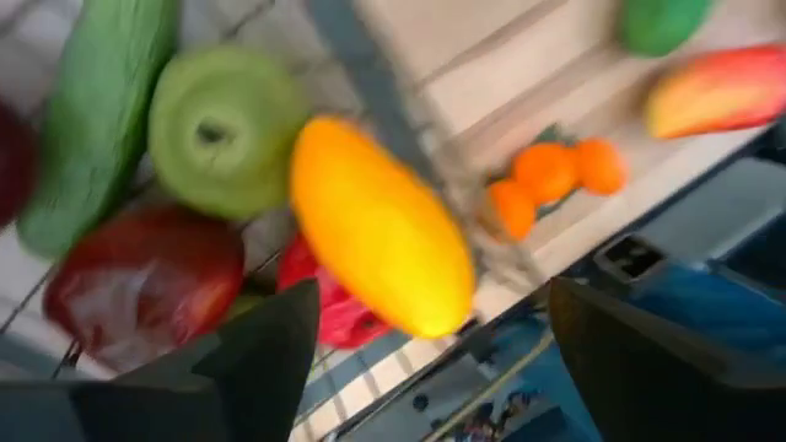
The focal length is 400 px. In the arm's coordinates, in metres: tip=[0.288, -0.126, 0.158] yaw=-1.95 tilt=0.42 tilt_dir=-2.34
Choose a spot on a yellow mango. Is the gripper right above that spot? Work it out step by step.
Yellow mango: at (382, 227)
Spot straight below the gripper: (369, 212)
Offset right in the image ≈ 0.004 m
Offset up in the image ≈ -0.006 m
Image right, in the arm's axes = (cos(yaw), sin(yaw)) = (cos(-1.95), sin(-1.95)) = (-0.370, -0.929)
Image up, in the arm's axes = (-sin(yaw), cos(yaw)) = (0.929, -0.370)
Move = offset right · image right + offset up · image up = 0.004 · (-0.370, -0.929) + (-0.006) · (0.929, -0.370) = (-0.007, -0.001) m
Goal = tip + move = (0.288, -0.126) + (-0.007, -0.001) = (0.281, -0.127) m
Distance to move = √((-0.007)² + (-0.001)²) = 0.007 m
Lined up (within 0.02 m)? 0.007 < 0.02, so yes
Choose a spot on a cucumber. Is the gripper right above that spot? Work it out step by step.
Cucumber: at (91, 111)
Spot straight below the gripper: (369, 212)
Offset right in the image ≈ -0.097 m
Offset up in the image ≈ 0.032 m
Image right, in the arm's axes = (cos(yaw), sin(yaw)) = (cos(-1.95), sin(-1.95)) = (-0.370, -0.929)
Image up, in the arm's axes = (-sin(yaw), cos(yaw)) = (0.929, -0.370)
Move = offset right · image right + offset up · image up = -0.097 · (-0.370, -0.929) + 0.032 · (0.929, -0.370) = (0.066, 0.078) m
Goal = tip + move = (0.288, -0.126) + (0.066, 0.078) = (0.354, -0.048) m
Distance to move = √(0.066² + 0.078²) = 0.102 m
Lined up (within 0.02 m)? 0.102 ≥ 0.02, so no
